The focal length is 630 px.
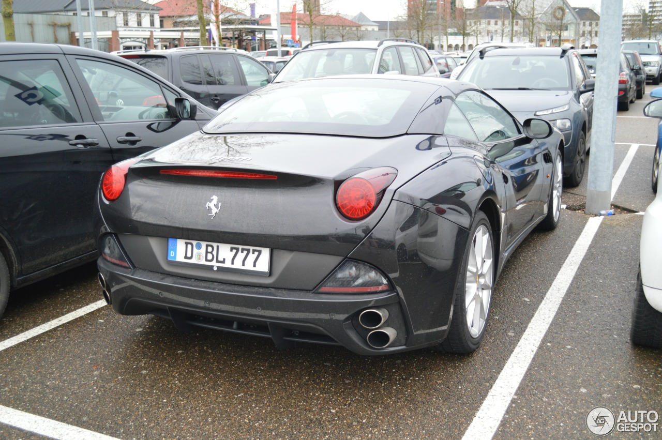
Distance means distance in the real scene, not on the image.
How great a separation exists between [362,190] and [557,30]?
7755 cm

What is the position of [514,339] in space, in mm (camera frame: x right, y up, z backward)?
(1015, -661, -3496)

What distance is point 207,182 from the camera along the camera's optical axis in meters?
2.77

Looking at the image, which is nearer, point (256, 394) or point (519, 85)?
point (256, 394)

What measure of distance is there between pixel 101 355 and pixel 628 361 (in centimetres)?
274

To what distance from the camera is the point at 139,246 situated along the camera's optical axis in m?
2.90

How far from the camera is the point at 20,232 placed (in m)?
3.70

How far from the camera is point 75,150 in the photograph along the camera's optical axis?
4.06 meters

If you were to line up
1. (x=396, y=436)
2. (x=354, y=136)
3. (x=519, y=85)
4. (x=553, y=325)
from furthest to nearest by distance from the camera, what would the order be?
(x=519, y=85) → (x=553, y=325) → (x=354, y=136) → (x=396, y=436)

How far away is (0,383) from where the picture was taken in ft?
10.1

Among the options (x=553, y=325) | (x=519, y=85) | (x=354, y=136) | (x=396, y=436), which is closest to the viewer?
(x=396, y=436)

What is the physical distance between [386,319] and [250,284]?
0.59m

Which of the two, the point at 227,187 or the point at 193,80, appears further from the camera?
the point at 193,80

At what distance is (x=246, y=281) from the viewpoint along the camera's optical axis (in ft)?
8.81

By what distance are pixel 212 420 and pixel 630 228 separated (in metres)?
4.46

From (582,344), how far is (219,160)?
216 centimetres

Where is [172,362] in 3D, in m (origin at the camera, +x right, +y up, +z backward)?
(-0.81, -0.73, -3.24)

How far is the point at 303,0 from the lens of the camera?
38.0 metres

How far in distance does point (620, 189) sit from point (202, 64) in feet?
20.3

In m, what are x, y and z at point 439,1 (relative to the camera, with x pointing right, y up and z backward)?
(11.96, 24.16, -69.75)

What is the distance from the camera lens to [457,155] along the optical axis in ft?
10.6

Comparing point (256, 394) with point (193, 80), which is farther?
point (193, 80)

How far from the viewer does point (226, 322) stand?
114 inches
